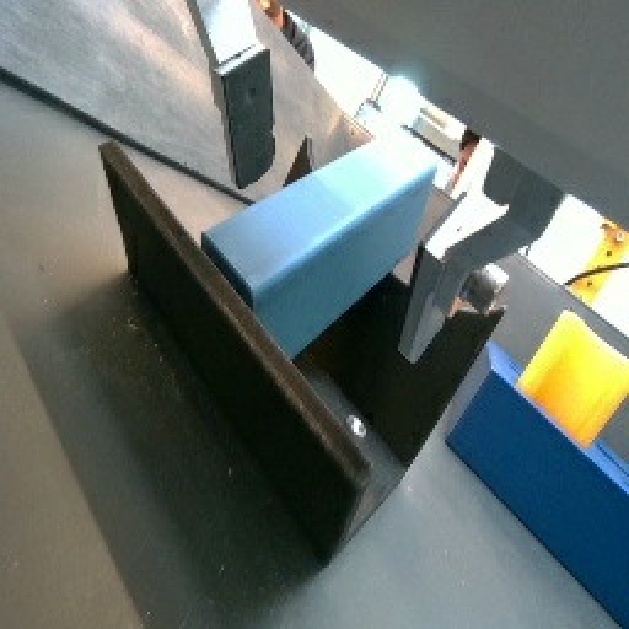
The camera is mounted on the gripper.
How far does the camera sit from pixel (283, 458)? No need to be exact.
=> 11 centimetres.
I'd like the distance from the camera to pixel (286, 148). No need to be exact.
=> 49 centimetres.
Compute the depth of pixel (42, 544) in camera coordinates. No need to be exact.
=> 7 centimetres.
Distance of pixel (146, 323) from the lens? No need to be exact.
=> 14 centimetres.
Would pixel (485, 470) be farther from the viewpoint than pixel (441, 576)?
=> Yes.
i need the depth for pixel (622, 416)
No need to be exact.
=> 47 centimetres.
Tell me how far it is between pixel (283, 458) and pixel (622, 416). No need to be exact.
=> 55 centimetres.
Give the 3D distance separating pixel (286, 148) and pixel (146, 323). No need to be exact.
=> 39 centimetres.
